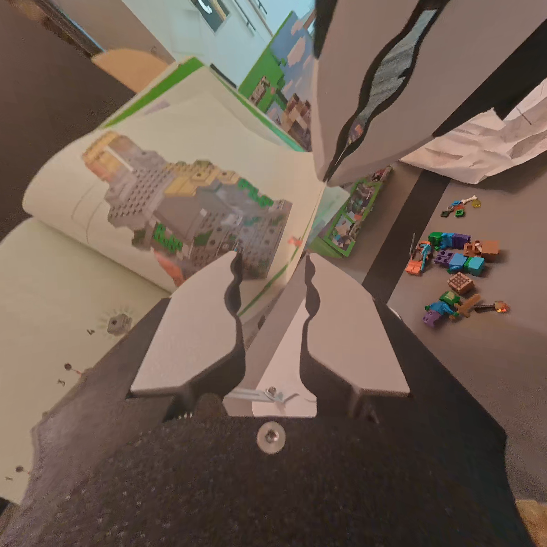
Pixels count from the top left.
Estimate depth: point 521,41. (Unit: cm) Approximately 7.3 centimetres.
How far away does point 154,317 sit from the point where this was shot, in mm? That's 83 millimetres.
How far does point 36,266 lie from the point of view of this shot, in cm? I'd say 17.9 centimetres.
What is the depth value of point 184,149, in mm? It's 192 millimetres away.
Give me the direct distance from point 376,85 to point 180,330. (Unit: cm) Roughly 264.2 centimetres.
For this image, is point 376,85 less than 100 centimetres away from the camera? No.
